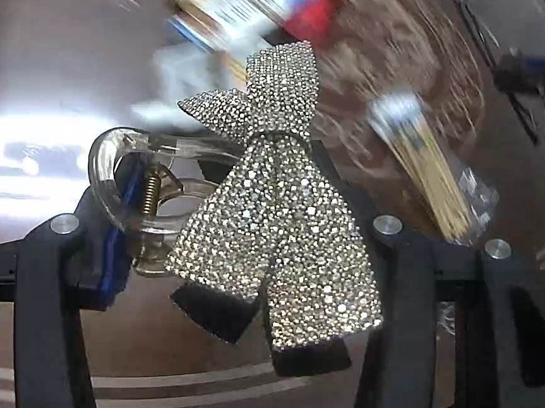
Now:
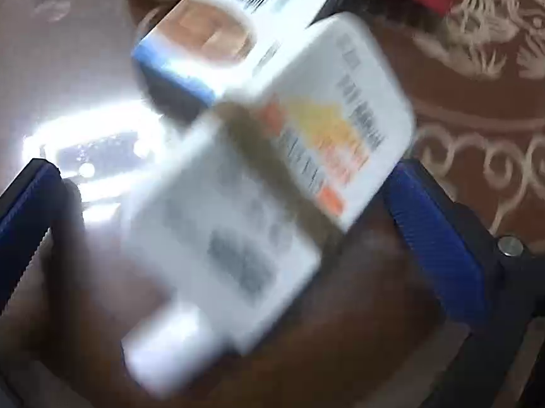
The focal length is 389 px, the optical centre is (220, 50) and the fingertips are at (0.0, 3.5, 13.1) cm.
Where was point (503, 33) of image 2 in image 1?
[352, 74]
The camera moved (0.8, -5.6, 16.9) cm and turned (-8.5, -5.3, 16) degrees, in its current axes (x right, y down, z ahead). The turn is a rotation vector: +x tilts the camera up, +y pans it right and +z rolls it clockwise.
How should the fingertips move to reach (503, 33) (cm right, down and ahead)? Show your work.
Same point in image 1: (352, 74)
Lens distortion: too large to triangulate
Depth ≈ 15.0 cm
Right of the camera ≈ 13.6 cm
Down from the camera ≈ -0.8 cm
Offset = (right, down, depth) - fingertips = (13.6, -0.8, 15.0) - (0.0, 3.5, 13.1) = (13.6, -4.3, 1.9) cm
Is that point where the fingertips would close? no
